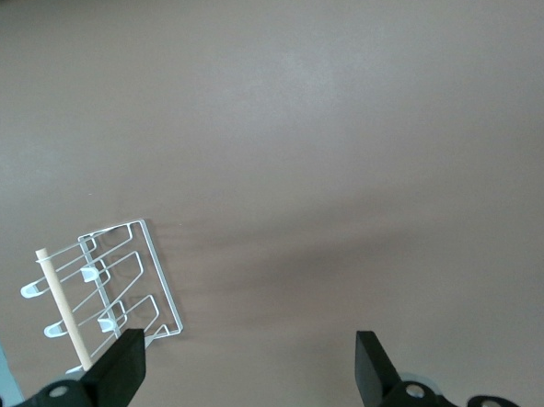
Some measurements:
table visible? Yes.
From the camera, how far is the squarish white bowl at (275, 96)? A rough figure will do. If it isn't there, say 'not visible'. not visible
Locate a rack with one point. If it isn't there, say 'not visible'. (115, 283)
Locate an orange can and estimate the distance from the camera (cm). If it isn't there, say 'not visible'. not visible
